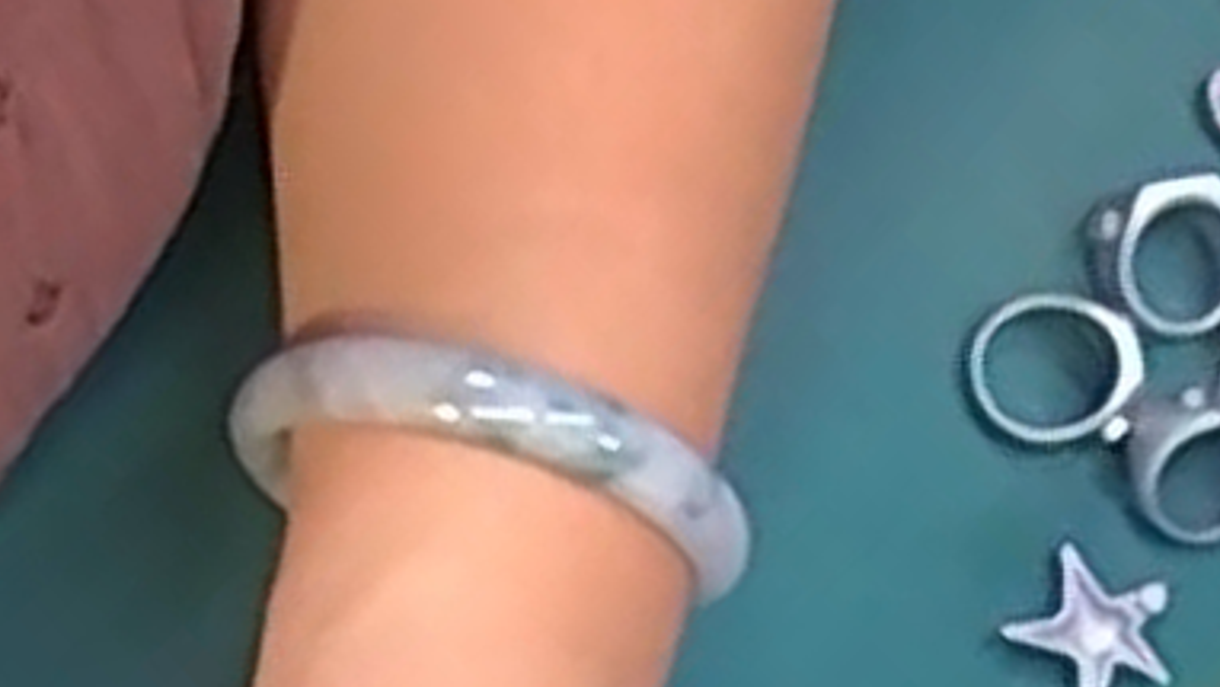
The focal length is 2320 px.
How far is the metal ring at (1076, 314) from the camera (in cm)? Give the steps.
Edges: (960, 368), (1146, 368)
True size ~ 2.9 cm
Size in the image = 1146 - 960 = 186 px
Distance from the camera = focal length * true size / size in the image = 2320 * 2.9 / 186 = 36.2 cm
